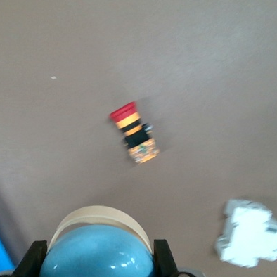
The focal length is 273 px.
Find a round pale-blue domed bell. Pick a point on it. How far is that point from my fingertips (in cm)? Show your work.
Where the fingertips would meet: at (99, 251), depth ≈ 16.4 cm
Round pale-blue domed bell: at (98, 266), depth ≈ 11.7 cm
Ahead = object depth - fingertip depth = 11.7 - 16.4 = -4.7 cm
Right of the fingertips ≈ 0.3 cm
Down from the fingertips ≈ -1.0 cm
Total distance = sqrt(ahead^2 + right^2 + down^2) = sqrt((-4.7)^2 + 0.3^2 + (-1.0)^2) = 4.8 cm
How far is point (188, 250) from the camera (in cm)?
39.3
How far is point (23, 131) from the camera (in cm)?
39.6
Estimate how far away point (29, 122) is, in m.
0.39
